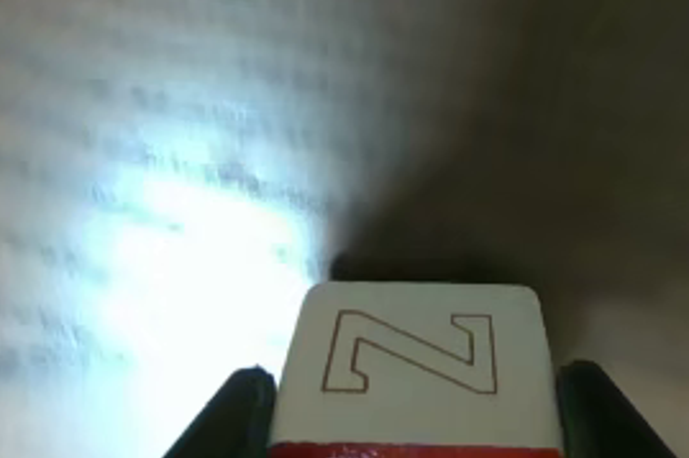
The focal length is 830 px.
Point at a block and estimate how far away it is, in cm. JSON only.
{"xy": [418, 441], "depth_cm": 7.6}
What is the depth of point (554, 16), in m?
0.102
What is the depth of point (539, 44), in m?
0.103
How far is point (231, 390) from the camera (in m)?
0.089
